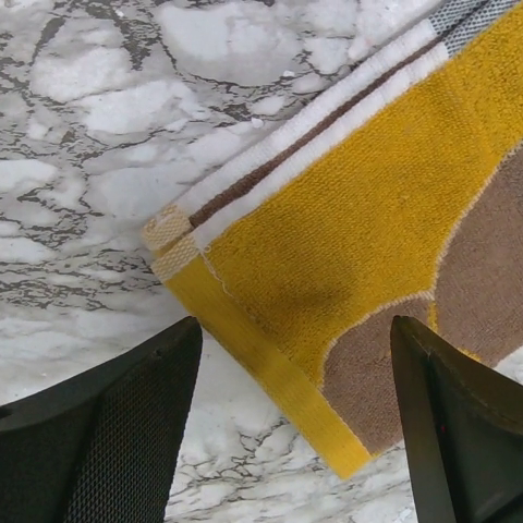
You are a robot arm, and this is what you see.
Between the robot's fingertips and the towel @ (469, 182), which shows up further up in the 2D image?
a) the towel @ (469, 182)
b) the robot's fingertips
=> a
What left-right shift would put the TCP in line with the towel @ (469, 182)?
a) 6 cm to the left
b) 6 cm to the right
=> b
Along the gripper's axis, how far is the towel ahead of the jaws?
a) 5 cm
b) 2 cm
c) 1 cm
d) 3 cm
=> a
